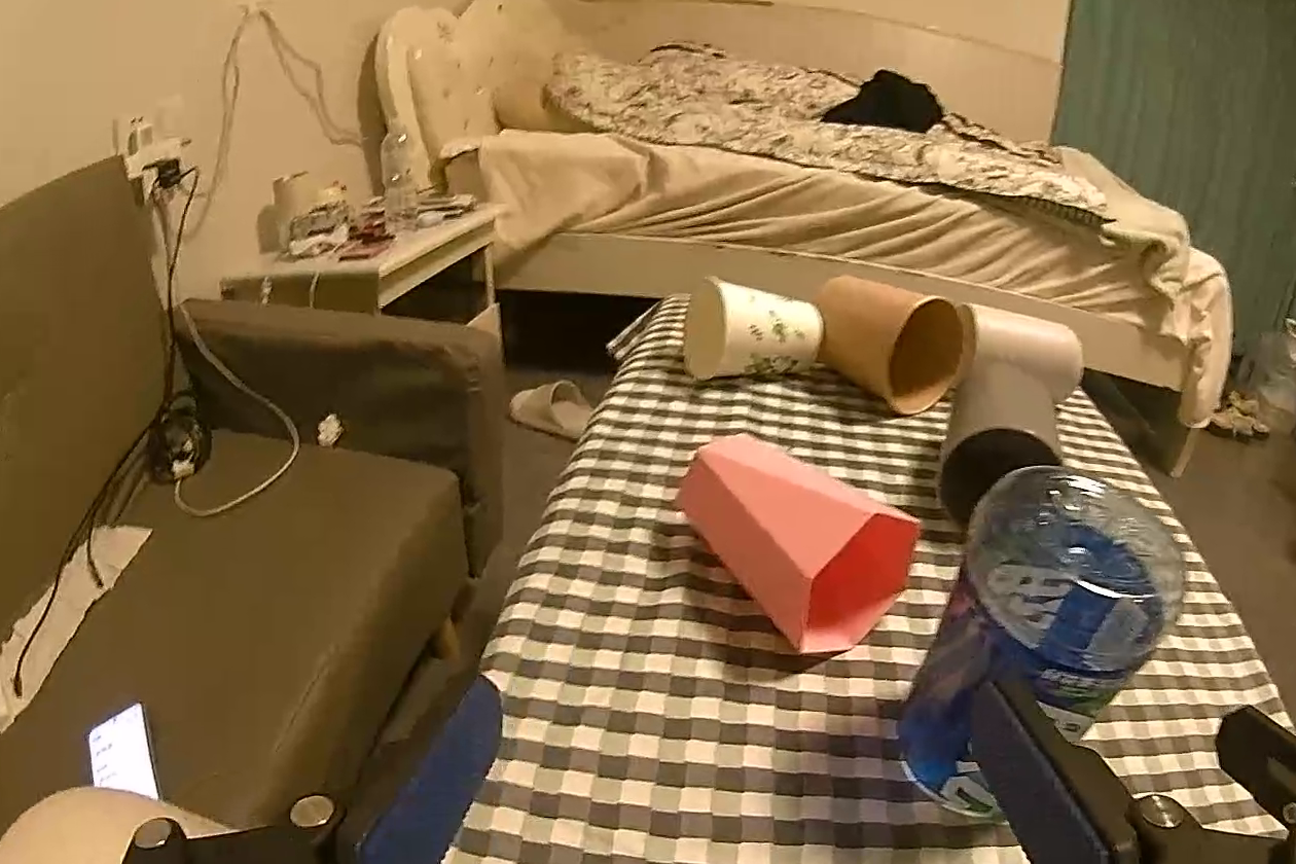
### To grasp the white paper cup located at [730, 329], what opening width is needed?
I'd put it at 5.9cm.

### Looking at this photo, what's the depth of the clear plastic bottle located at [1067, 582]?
It's about 14.6cm away.

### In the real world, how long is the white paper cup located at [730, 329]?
around 9.7cm

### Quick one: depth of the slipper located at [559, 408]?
The camera is 132.0cm from the slipper located at [559, 408].

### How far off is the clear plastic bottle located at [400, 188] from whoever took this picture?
Depth: 88.9cm.

